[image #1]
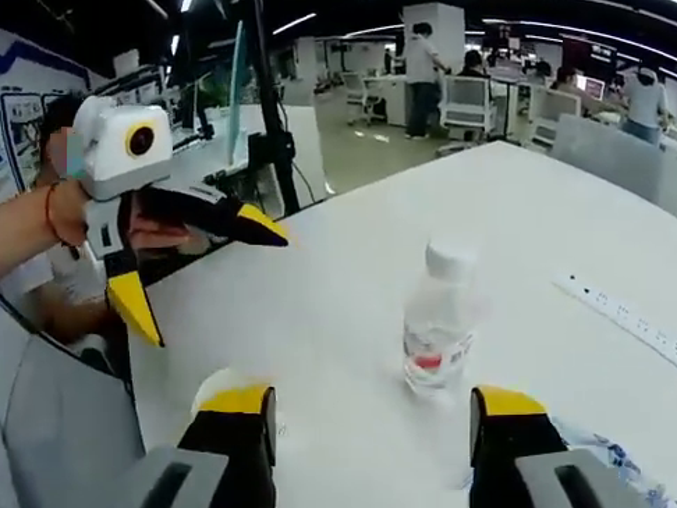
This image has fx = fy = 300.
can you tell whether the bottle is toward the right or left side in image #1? Right
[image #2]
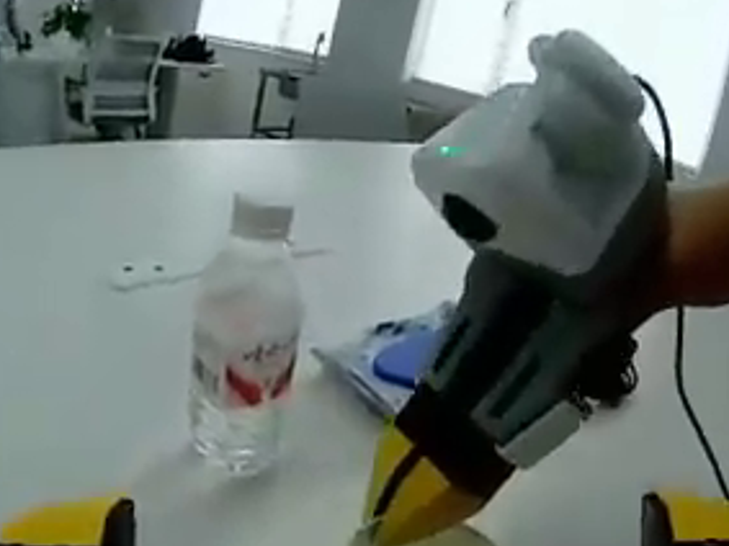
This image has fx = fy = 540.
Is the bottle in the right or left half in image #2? Left
